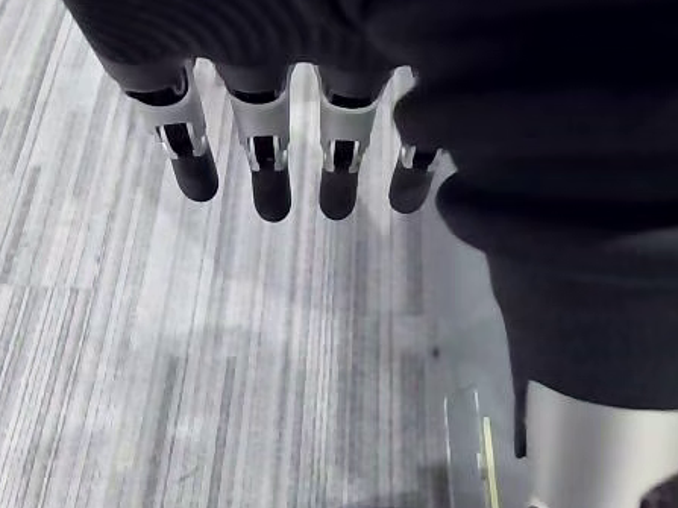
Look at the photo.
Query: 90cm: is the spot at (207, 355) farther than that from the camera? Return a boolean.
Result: false
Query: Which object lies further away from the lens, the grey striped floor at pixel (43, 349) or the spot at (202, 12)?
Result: the grey striped floor at pixel (43, 349)
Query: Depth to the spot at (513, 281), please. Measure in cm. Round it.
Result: ~6cm
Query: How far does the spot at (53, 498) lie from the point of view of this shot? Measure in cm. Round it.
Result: ~50cm
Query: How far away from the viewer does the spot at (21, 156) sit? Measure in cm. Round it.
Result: ~69cm
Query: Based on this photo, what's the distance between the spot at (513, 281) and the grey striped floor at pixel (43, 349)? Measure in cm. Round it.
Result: ~64cm
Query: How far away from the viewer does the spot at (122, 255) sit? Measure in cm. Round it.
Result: ~62cm
